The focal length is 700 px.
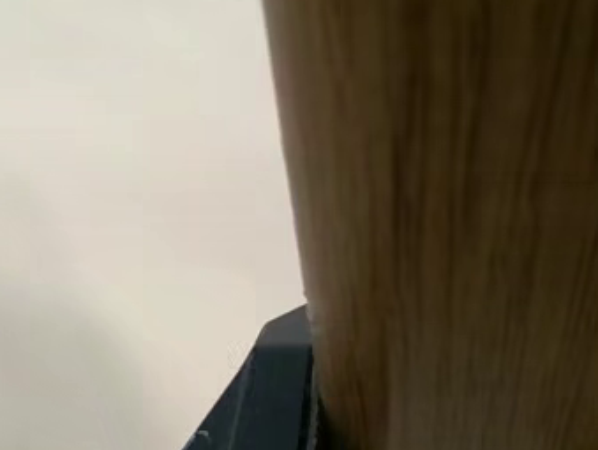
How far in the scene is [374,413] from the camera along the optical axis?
6.1 centimetres

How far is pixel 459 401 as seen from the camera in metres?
0.057

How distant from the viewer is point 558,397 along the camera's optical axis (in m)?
0.056

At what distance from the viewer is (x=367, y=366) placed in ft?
0.188

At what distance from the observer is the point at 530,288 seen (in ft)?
0.164

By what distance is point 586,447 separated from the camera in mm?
60

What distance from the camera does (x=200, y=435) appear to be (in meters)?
0.064

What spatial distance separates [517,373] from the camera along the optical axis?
55 millimetres

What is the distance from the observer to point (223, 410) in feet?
0.214

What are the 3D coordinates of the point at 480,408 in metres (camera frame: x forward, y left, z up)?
(0.058, -0.016, -0.016)
